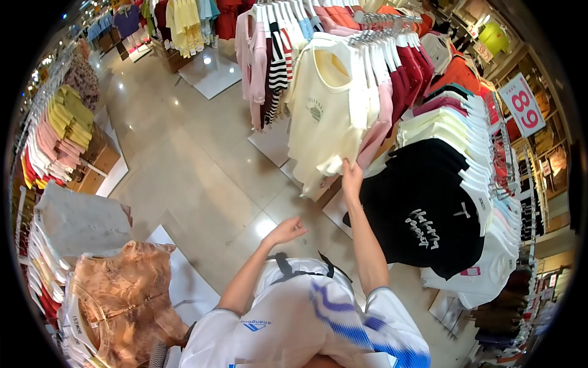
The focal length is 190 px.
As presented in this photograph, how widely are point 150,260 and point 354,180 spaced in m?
0.786

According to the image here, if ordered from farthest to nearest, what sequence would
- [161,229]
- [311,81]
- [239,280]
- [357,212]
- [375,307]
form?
[161,229], [311,81], [357,212], [239,280], [375,307]

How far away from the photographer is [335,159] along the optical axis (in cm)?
54.1

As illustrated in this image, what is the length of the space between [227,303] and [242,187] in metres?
1.267

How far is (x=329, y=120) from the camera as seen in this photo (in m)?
0.532

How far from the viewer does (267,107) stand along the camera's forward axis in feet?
2.374

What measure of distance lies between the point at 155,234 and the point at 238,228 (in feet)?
2.588

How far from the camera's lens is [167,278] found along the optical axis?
2.052ft

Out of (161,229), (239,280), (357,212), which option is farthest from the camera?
(161,229)

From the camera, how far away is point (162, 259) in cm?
60.1

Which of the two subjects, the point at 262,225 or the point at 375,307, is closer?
the point at 375,307

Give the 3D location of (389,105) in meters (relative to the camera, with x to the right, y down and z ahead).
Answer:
(0.249, -0.222, 0.435)

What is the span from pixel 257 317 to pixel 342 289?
0.233 m

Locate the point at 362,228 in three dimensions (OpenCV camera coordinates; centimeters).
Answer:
(16.6, 10.5, 45.5)

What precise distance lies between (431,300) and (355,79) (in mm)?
2461

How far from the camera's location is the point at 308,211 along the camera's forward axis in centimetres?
152.3

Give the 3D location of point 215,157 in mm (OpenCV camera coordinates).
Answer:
(-742, -264, 1569)

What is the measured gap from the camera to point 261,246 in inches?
19.03

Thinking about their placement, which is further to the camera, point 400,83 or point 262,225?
point 262,225

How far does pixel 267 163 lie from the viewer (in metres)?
1.631

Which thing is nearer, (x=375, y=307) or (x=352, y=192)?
(x=375, y=307)

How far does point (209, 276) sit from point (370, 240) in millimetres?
1373

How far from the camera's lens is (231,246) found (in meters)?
1.378
